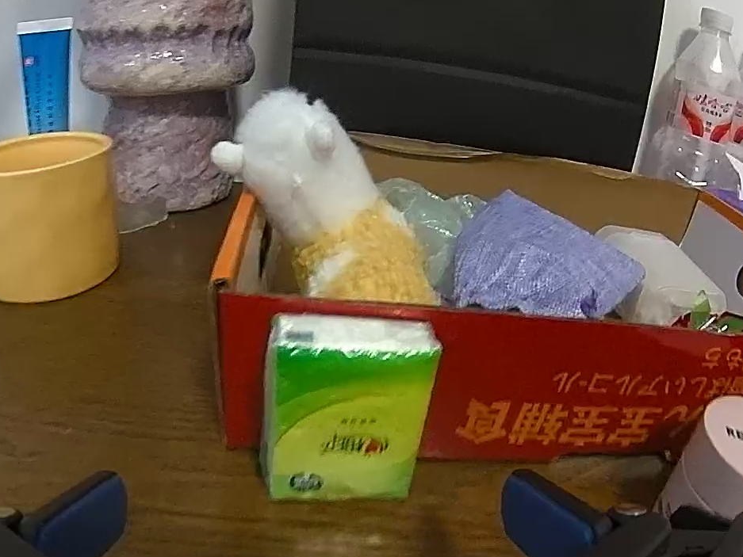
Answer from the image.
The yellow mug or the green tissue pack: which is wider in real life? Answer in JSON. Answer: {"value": "yellow mug"}
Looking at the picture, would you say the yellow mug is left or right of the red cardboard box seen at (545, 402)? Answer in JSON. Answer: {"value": "left"}
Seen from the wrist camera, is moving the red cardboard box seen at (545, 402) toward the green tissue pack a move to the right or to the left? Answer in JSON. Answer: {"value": "left"}
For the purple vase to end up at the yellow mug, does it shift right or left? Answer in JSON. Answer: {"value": "left"}
